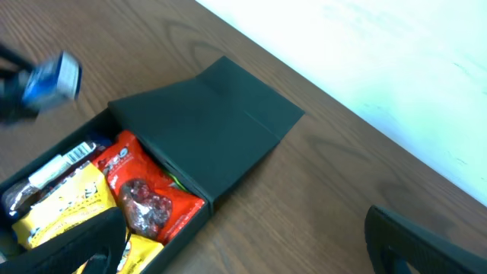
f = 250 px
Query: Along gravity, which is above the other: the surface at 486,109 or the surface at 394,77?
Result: the surface at 486,109
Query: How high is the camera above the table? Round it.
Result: 37 centimetres
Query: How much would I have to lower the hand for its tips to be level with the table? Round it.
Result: 27 centimetres
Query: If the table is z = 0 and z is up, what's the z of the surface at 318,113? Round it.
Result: 0 centimetres
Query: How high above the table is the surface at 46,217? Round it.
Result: 6 centimetres
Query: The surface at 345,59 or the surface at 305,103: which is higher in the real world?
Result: the surface at 345,59
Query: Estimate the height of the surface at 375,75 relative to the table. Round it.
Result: 8 centimetres
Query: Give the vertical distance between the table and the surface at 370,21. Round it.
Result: 14 centimetres
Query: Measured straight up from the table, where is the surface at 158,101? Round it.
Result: 5 centimetres
